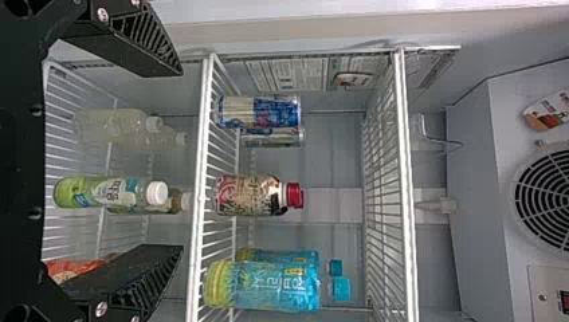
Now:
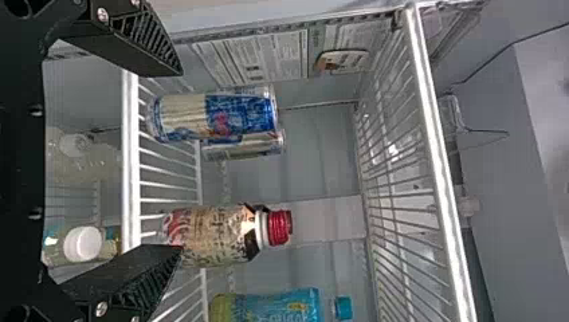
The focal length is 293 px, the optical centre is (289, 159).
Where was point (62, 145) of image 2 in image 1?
[147, 123]
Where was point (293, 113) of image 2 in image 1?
[314, 116]
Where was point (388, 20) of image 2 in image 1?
[386, 57]
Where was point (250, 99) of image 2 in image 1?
[284, 104]
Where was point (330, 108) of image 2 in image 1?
[344, 115]
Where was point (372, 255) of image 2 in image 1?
[365, 237]
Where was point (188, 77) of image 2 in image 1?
[238, 83]
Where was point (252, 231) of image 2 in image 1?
[276, 193]
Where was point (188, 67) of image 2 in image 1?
[239, 77]
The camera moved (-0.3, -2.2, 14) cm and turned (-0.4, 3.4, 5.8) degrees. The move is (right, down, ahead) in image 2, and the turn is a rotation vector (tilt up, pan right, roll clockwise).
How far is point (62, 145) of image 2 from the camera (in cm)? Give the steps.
Same point in image 1: (147, 123)
Lens distortion: small
With the camera's turn undone = (147, 123) rotated by (0.4, -3.4, -5.8) degrees = (122, 136)
Parallax in x = 122 − 62 = 60 px
Pixels from centre = 122 − 289 = -167 px
Depth = (focal length × move right − pixels from centre × move ahead) ÷ parallax = (293 × (-0.3) − (-167) × 14) ÷ 60 = (-87.9 − (-2338)) ÷ 60 = 2250.1 ÷ 60 = 37.5 cm
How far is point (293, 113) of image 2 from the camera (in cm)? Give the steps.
Same point in image 1: (314, 116)
Lens distortion: small
With the camera's turn undone = (314, 116) rotated by (0.4, -3.4, -5.8) degrees = (292, 113)
Parallax in x = 292 − 293 = -1 px, too small to triangulate
Estimated depth ≈ 62.0 cm
